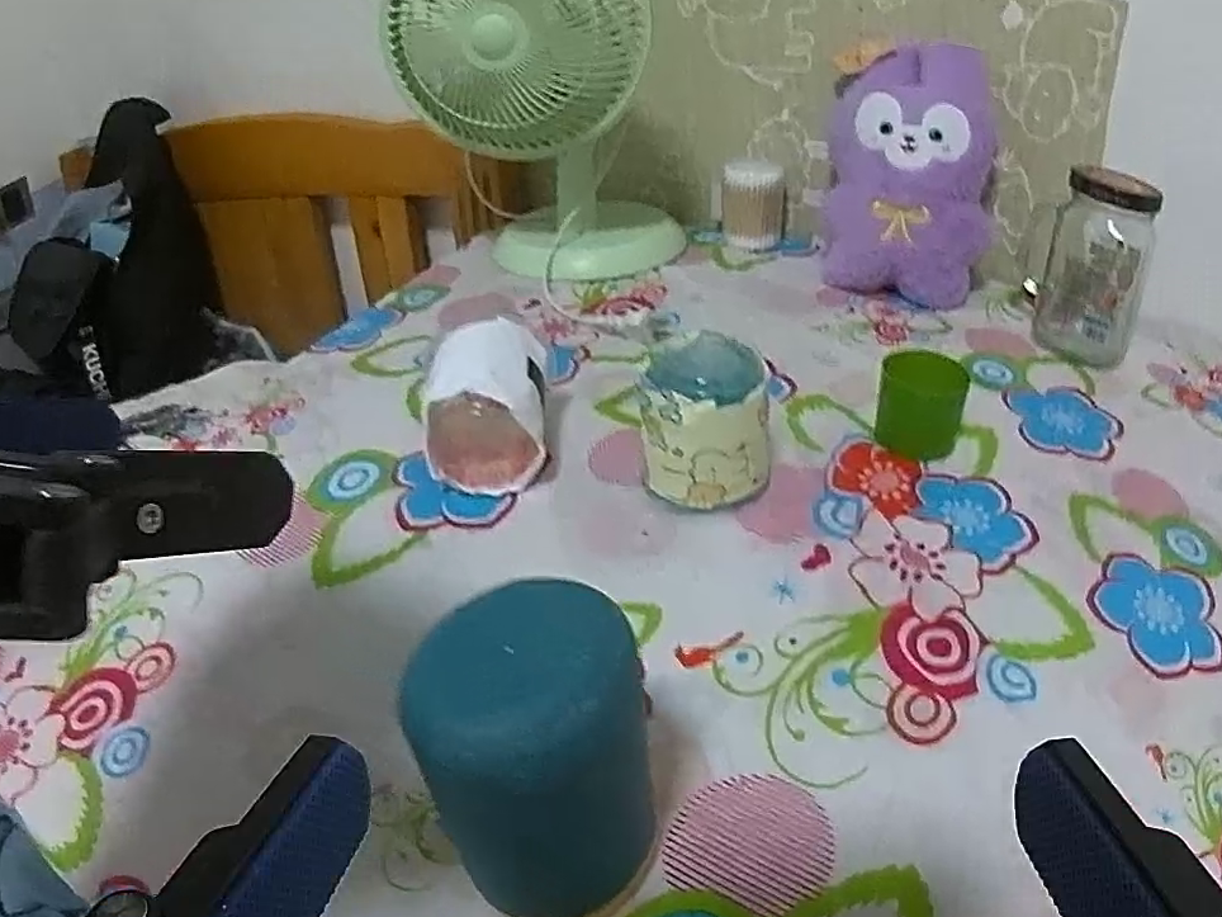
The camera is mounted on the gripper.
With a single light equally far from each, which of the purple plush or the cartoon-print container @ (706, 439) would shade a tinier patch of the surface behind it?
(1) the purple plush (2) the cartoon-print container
(2)

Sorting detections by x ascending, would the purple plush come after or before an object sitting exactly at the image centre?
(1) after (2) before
(1)

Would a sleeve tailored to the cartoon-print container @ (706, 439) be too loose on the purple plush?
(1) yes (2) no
(2)

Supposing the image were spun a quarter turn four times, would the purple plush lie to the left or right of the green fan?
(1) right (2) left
(1)

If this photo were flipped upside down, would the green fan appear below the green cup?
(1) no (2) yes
(2)

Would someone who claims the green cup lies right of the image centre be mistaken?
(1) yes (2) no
(2)

